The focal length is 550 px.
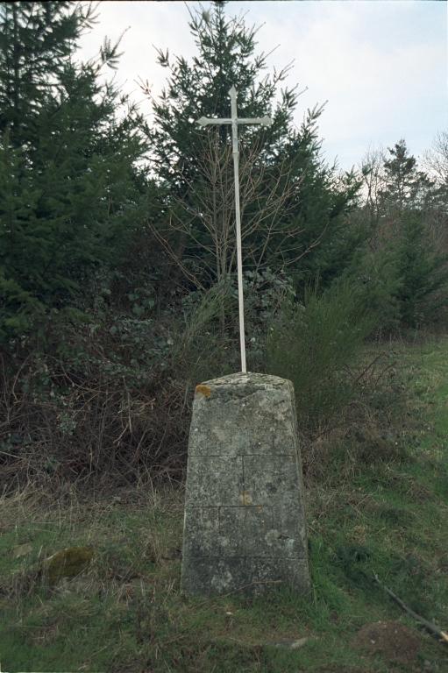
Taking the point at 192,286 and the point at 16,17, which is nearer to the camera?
the point at 16,17

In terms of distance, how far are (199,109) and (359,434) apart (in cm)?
530

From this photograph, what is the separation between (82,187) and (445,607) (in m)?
4.80

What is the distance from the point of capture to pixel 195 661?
2918 mm

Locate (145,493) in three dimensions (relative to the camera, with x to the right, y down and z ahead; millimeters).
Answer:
(-729, 1471, 5117)

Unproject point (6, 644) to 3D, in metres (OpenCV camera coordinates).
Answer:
(-1.20, 1.70, 3.02)

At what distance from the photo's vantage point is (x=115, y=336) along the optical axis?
19.6 ft

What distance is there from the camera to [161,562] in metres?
3.85

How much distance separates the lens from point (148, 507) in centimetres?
481

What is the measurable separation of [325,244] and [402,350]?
14.4 ft

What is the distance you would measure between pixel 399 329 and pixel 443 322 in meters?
2.99

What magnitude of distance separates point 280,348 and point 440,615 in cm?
307

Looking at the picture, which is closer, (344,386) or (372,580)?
(372,580)

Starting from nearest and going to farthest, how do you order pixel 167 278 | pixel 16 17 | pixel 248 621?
1. pixel 248 621
2. pixel 16 17
3. pixel 167 278

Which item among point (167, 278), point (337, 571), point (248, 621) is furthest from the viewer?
point (167, 278)

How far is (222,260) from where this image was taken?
710cm

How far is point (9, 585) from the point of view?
3.48 metres

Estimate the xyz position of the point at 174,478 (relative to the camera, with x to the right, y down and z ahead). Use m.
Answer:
(-0.49, 1.43, 5.48)

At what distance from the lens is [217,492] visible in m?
3.60

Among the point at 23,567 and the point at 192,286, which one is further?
the point at 192,286

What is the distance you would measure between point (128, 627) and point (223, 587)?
656 millimetres

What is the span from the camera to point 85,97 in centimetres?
621

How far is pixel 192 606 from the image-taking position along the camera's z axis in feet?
11.1
